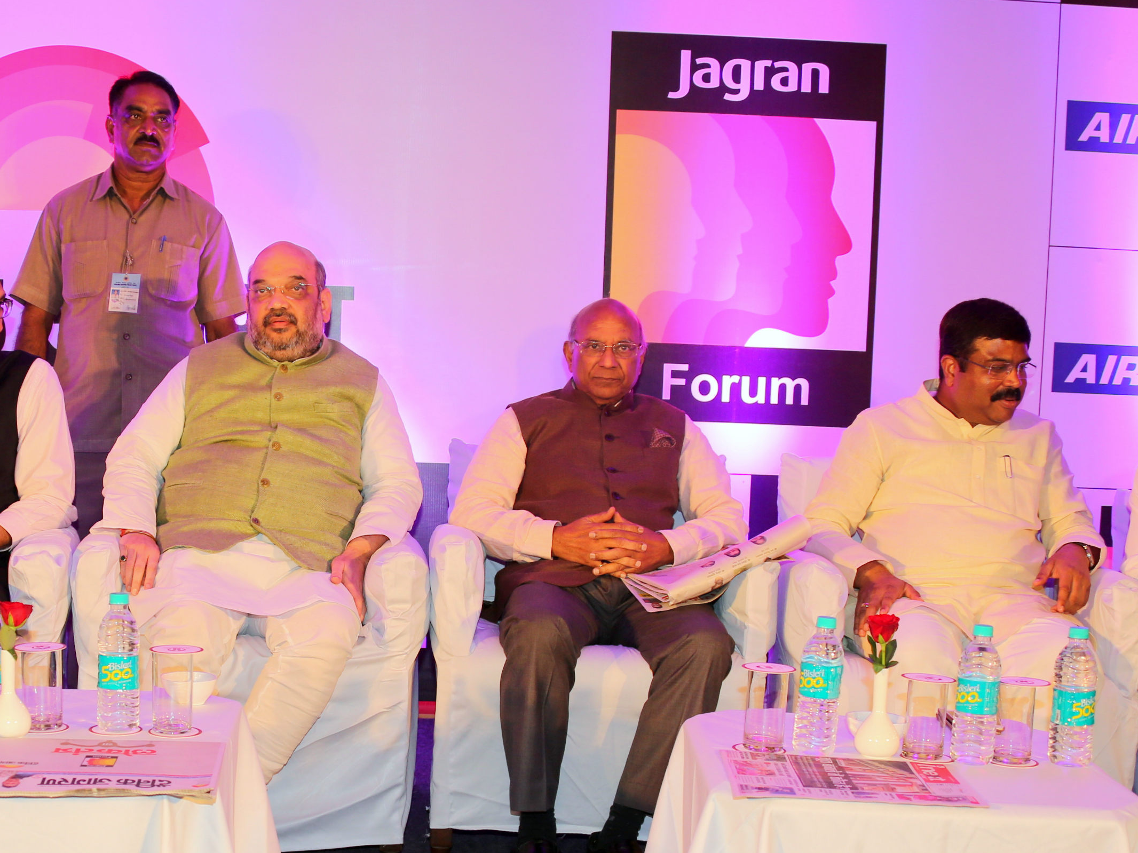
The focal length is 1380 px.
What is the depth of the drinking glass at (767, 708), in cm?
219.7
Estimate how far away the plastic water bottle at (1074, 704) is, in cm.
214.1
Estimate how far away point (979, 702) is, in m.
2.15
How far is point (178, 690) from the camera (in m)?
2.23
